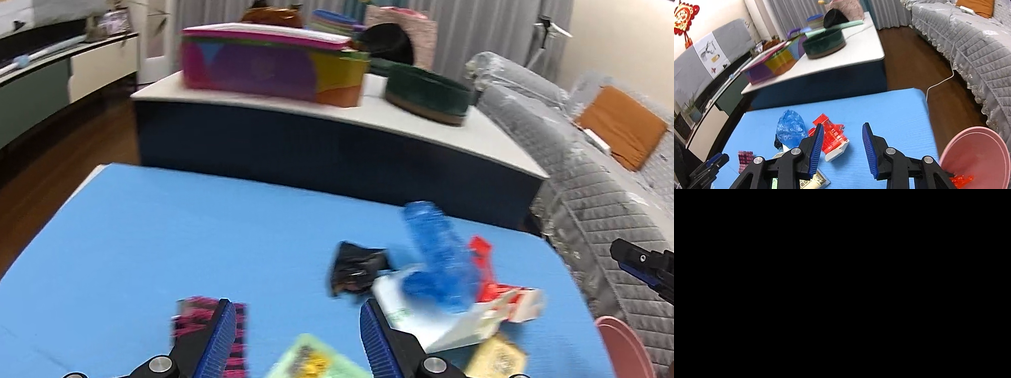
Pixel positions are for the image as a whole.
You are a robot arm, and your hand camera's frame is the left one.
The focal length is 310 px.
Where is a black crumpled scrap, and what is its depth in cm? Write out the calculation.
Pixel: (354, 271)
Opposite edges: (330, 266), (378, 276)
Span in pixels = sqrt((378 - 330)^2 + (276 - 266)^2) = 49 px
Real span: about 4.5 cm
Distance from the camera = focal length * real span / span in pixels = 310 * 4.5 / 49 = 28.5 cm
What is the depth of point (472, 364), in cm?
19.8
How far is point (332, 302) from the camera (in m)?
0.26
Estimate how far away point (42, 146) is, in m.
1.05
